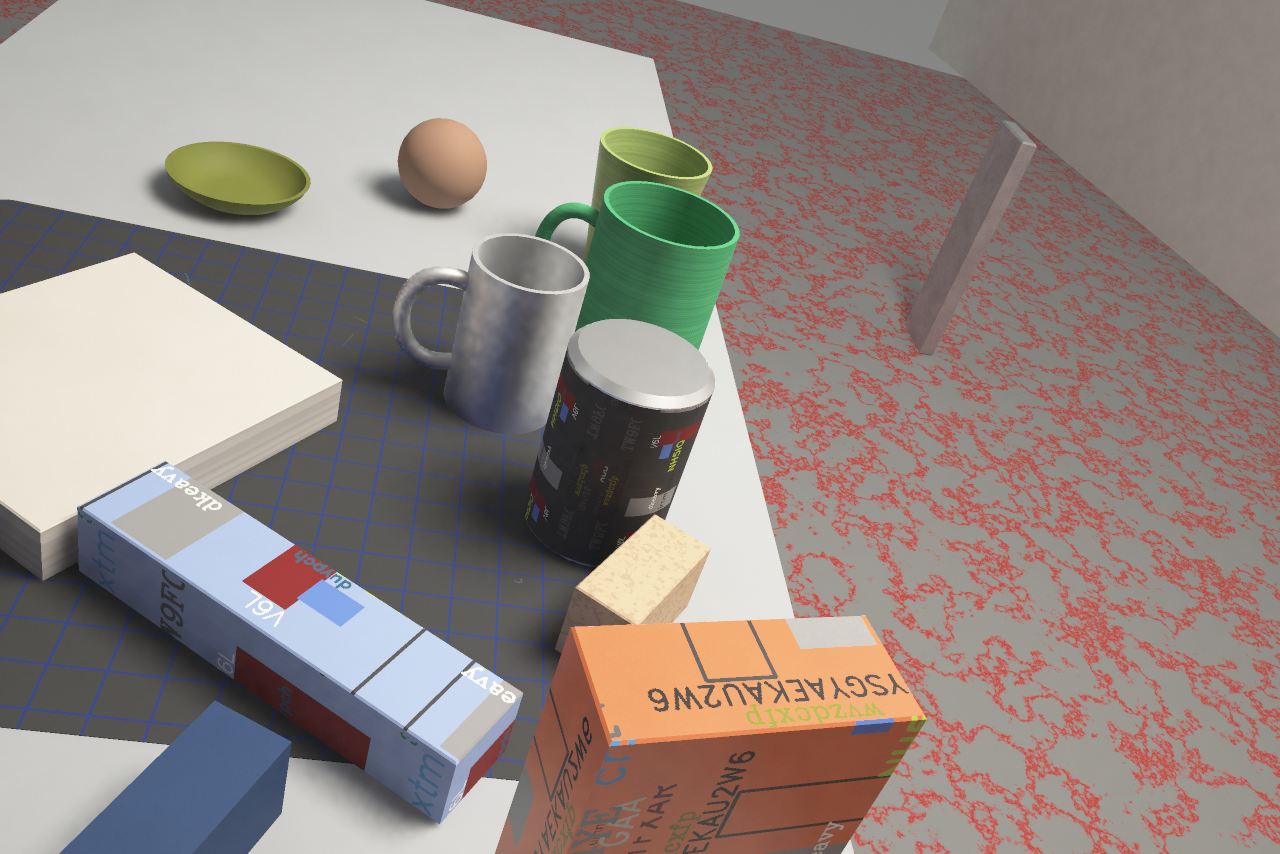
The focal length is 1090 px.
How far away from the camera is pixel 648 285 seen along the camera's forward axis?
665 mm

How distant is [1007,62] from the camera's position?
4.781m

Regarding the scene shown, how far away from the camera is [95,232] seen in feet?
2.249

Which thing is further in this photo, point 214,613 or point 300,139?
point 300,139

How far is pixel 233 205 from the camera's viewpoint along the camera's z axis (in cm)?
72.4

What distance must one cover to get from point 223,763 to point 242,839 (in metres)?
0.031

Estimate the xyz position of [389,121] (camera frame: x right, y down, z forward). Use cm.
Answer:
(-21.8, -26.6, 95.1)

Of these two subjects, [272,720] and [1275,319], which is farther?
[1275,319]

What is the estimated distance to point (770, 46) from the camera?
15.021ft

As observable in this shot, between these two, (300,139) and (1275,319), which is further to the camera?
(1275,319)

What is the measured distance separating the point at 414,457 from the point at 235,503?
3.93 inches

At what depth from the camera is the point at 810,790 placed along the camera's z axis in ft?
0.962

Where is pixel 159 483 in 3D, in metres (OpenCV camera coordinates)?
(-0.208, 0.024, 0.472)

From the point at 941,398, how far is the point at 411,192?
1.847 m

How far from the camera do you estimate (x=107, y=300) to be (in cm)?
58.3

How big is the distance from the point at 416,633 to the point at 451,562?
0.310 feet

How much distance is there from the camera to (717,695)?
0.897 ft
